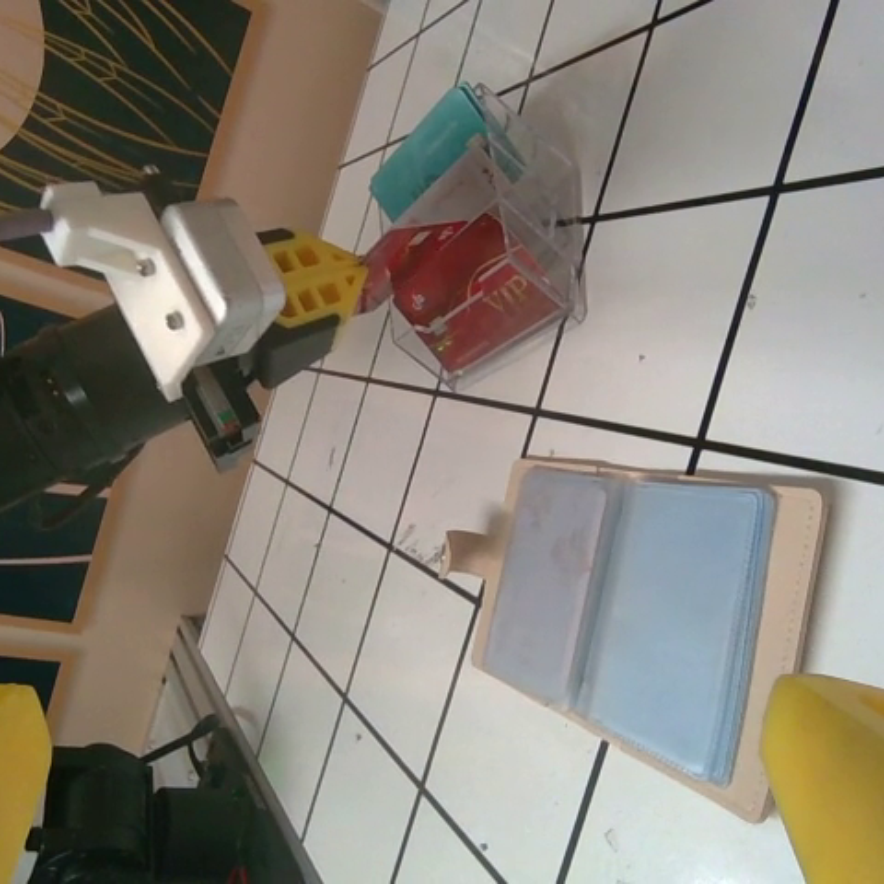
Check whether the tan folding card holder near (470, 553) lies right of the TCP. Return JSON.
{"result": true}

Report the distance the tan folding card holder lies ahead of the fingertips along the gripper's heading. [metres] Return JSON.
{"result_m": 0.236}

